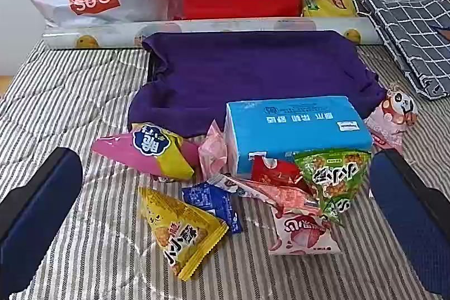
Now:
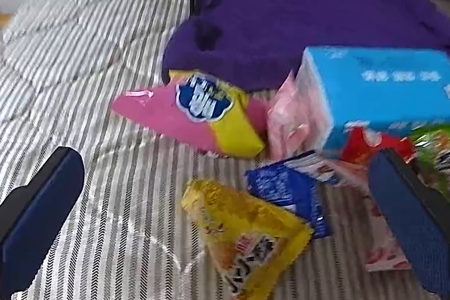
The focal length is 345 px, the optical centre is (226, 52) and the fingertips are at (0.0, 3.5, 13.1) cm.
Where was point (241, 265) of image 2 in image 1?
[174, 243]
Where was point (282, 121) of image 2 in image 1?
[205, 154]
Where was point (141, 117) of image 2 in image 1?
[111, 154]
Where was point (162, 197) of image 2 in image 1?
[127, 208]
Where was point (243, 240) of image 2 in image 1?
[173, 226]
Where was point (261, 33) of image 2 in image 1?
[208, 91]
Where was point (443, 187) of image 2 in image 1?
[320, 194]
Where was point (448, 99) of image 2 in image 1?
[340, 132]
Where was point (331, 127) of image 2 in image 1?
[238, 157]
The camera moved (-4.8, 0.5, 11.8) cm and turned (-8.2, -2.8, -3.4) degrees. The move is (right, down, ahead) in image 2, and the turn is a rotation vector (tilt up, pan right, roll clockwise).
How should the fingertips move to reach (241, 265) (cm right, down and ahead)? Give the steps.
In image 1: (174, 243)
Lens distortion: large, but it has little effect on this depth
Without the rotation = (174, 243) rotated by (8.2, 2.8, 3.4) degrees = (185, 179)
Disparity in y = 179 - 265 = -86 px
Pixels from centre = 179 - 52 = 127 px
Depth = (focal length * move down - pixels from centre * move ahead) / disparity = (345 * 0.5 - 127 * 11.8) / (-86) = (172.5 - 1498.6) / (-86) = -1326.1 / (-86) = 15.4 cm
Right of the camera ~ 0.8 cm
Down from the camera ~ 11.0 cm
Offset = (right, down, depth) - fingertips = (0.8, 11.0, 15.4) - (0.0, 3.5, 13.1) = (0.8, 7.5, 2.3) cm
Between the fingers? no
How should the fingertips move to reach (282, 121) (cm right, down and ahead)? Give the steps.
In image 1: (205, 154)
Lens distortion: small
Without the rotation = (205, 154) rotated by (8.2, 2.8, 3.4) degrees = (218, 101)
Disparity in x = 218 - 282 = -64 px
Pixels from centre = 218 - 226 = -8 px
Depth = (focal length * move right - pixels from centre * move ahead) / disparity = (345 * (-4.8) - (-8) * 11.8) / (-64) = (-1656 - (-94.4)) / (-64) = -1561.6 / (-64) = 24.4 cm
Right of the camera ~ 4.1 cm
Down from the camera ~ 5.0 cm
Offset = (right, down, depth) - fingertips = (4.1, 5.0, 24.4) - (0.0, 3.5, 13.1) = (4.1, 1.5, 11.3) cm
Between the fingers? no
